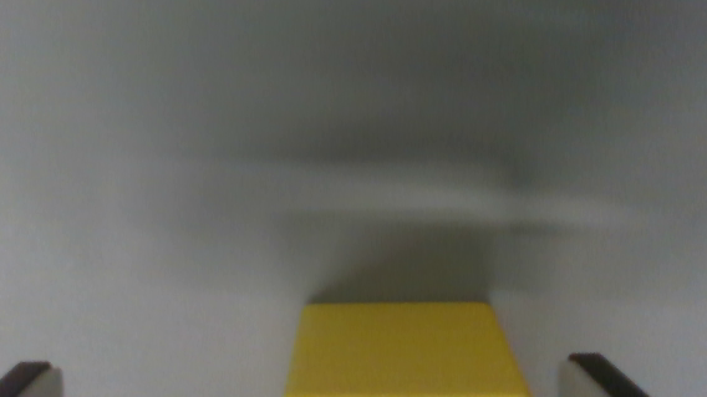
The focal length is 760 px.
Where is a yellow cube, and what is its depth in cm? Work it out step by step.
Position in the image: (381, 350)
Edge pixels: (294, 350), (509, 350)
Size in the image = 509 − 294 = 215 px
Physical size ≈ 4.3 cm
Depth = focal length × physical size ÷ size in the image = 760 × 4.3 ÷ 215 = 15.2 cm
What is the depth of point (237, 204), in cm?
17.6
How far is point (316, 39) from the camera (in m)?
0.17
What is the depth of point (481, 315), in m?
0.17
